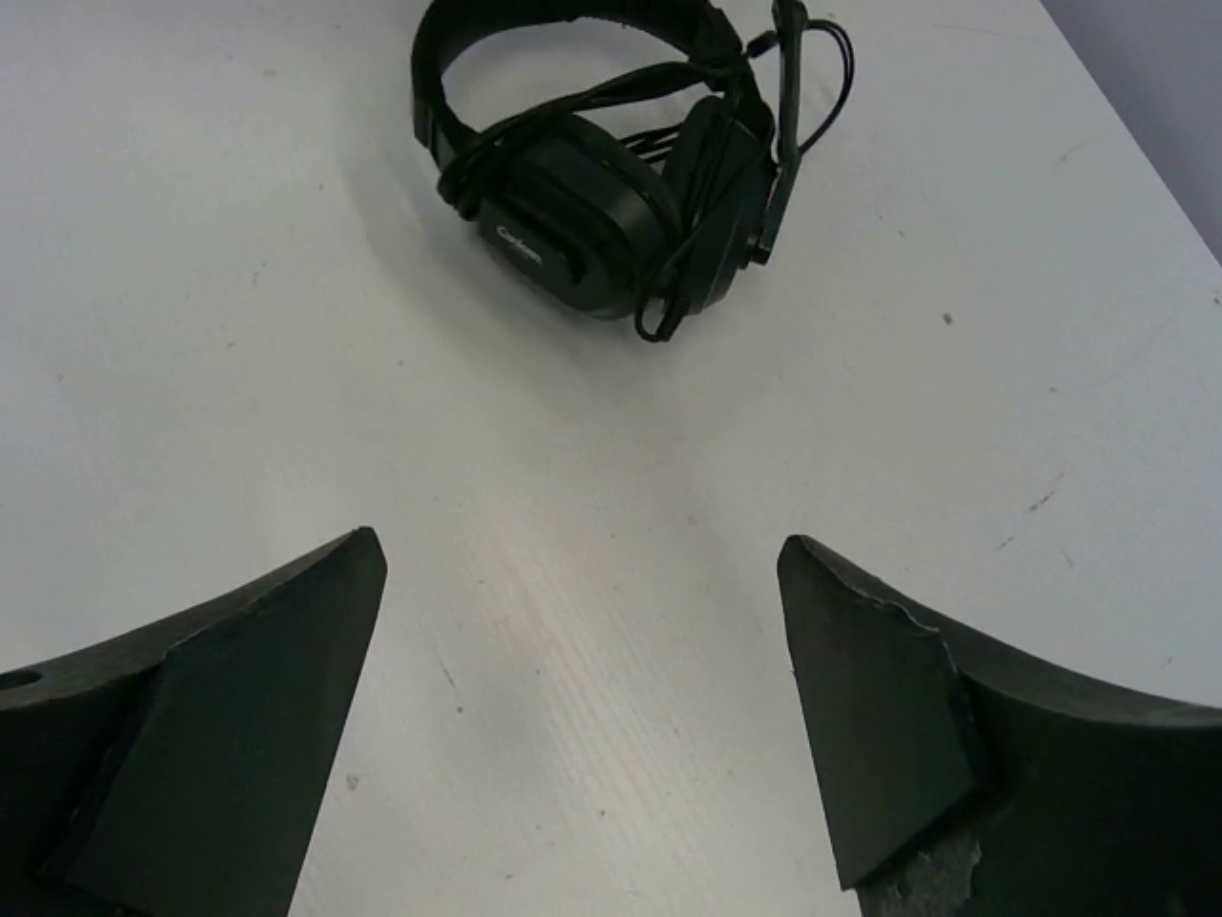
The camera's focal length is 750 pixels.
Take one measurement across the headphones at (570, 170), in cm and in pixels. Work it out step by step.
Actual span ≈ 15.3 cm
Edges: (442, 170), (797, 170)
Span in the image = 797 - 442 = 355 px
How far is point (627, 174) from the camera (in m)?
0.275
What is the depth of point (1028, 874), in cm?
6.9
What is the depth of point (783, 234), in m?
0.403
